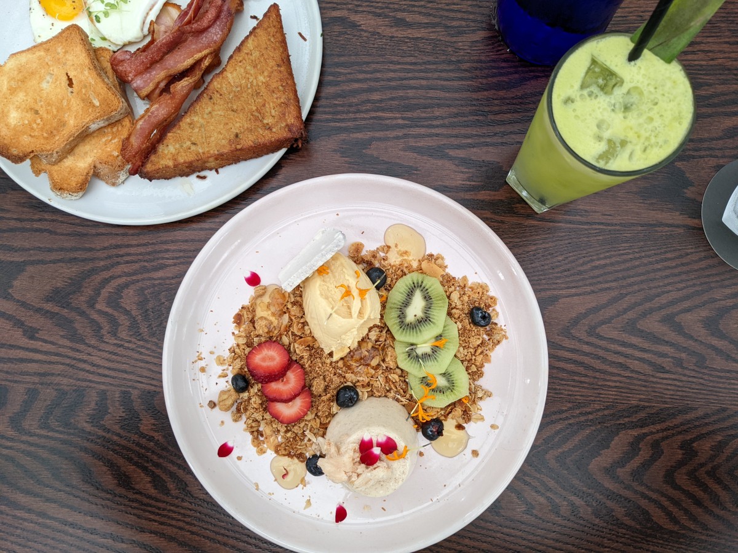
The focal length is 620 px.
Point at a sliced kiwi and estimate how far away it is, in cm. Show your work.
Location: (416, 308)
Endpoints: (407, 343), (424, 274)
Apparent size = sqrt((424 - 407)^2 + (343 - 274)^2) = 71 px
Actual size ≈ 4.8 cm
Depth = focal length * actual size / apparent size = 620 * 4.8 / 71 = 41.9 cm
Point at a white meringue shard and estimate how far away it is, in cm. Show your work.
Location: (311, 257)
Endpoints: (281, 284), (340, 231)
Apparent size = sqrt((340 - 281)^2 + (284 - 231)^2) = 79 px
Actual size ≈ 5.2 cm
Depth = focal length * actual size / apparent size = 620 * 5.2 / 79 = 40.8 cm
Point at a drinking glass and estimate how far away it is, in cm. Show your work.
Location: (598, 131)
Endpoints: (516, 190), (678, 62)
Apparent size = sqrt((678 - 516)^2 + (190 - 62)^2) = 206 px
Actual size ≈ 11.3 cm
Depth = focal length * actual size / apparent size = 620 * 11.3 / 206 = 34.0 cm
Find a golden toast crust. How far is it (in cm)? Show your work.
Location: (236, 110)
Endpoints: (152, 179), (288, 51)
Apparent size = sqrt((288 - 152)^2 + (179 - 51)^2) = 187 px
Actual size ≈ 12.7 cm
Depth = focal length * actual size / apparent size = 620 * 12.7 / 187 = 42.1 cm
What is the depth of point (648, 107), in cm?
34.1
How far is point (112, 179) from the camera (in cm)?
43.0
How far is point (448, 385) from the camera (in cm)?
42.4
